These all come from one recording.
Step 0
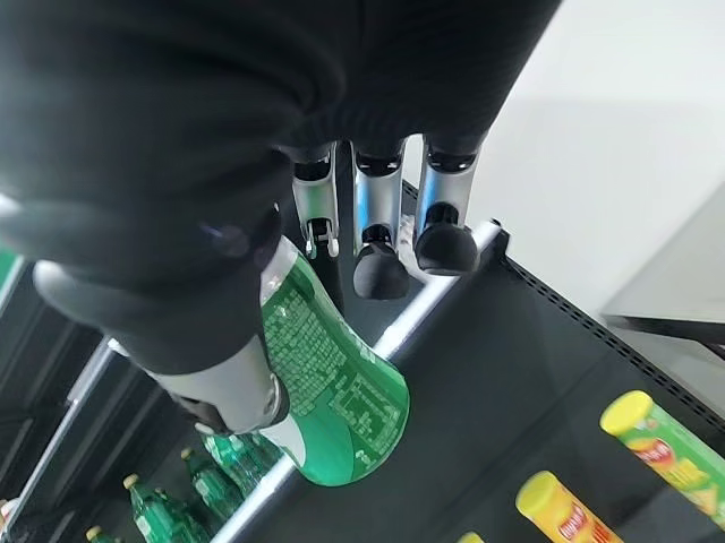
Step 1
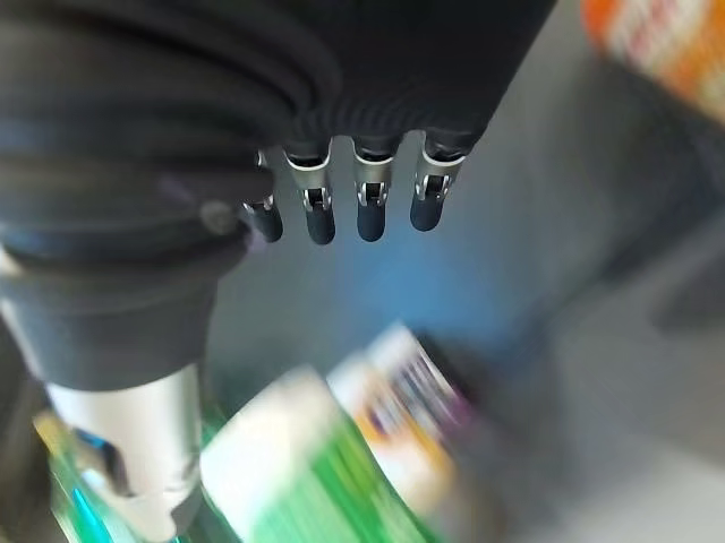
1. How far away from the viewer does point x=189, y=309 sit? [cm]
Approximately 6.3 centimeters
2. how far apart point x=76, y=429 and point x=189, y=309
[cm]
Approximately 3.0 centimeters
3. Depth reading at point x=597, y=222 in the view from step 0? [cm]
Approximately 69.6 centimeters
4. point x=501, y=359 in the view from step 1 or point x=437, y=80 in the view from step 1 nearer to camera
Point x=437, y=80 in the view from step 1
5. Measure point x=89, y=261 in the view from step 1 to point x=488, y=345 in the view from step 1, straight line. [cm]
Approximately 34.3 centimeters
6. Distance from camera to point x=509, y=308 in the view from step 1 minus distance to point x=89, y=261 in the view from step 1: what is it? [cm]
Approximately 27.9 centimeters
